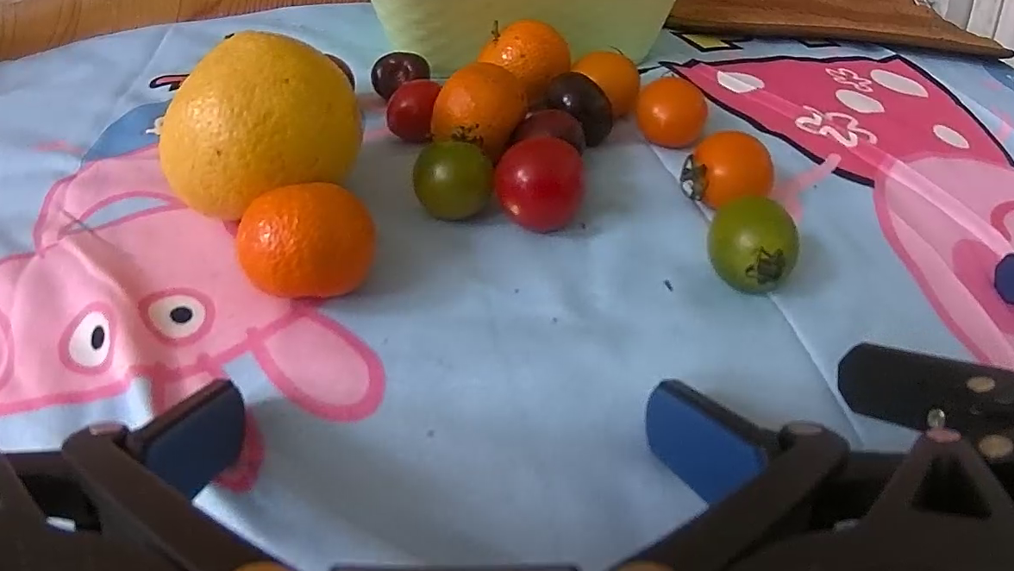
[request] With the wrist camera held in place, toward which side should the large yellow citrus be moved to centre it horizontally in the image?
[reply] Right
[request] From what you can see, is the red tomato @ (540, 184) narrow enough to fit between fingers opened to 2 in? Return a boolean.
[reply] True
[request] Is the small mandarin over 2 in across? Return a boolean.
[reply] False
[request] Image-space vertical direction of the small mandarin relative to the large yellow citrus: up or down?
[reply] Down
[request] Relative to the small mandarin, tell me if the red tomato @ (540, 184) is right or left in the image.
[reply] Right
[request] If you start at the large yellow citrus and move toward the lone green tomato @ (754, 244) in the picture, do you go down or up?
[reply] Down
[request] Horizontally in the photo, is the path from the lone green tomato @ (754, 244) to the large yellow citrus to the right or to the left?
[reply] Left
